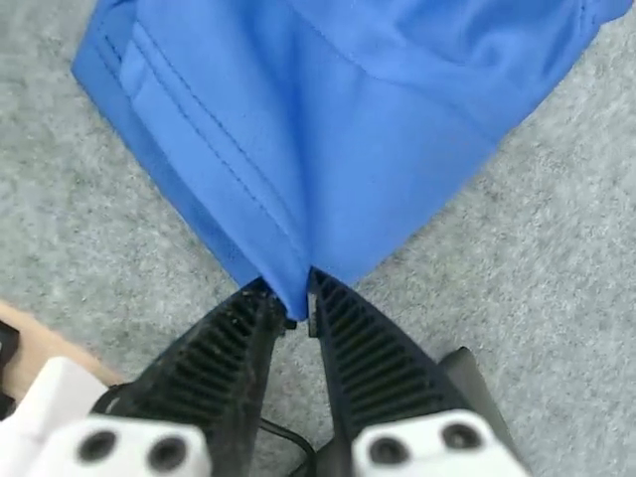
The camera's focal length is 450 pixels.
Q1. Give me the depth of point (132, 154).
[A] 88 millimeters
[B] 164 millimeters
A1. B

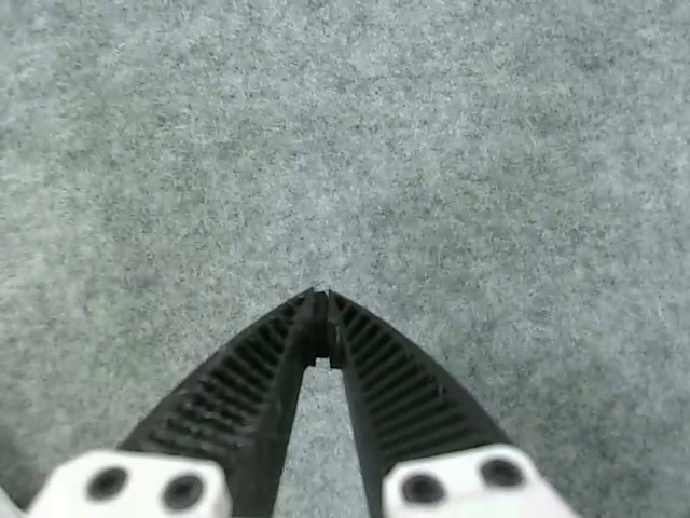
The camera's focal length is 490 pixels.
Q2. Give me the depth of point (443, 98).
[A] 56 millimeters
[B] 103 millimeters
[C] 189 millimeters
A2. C

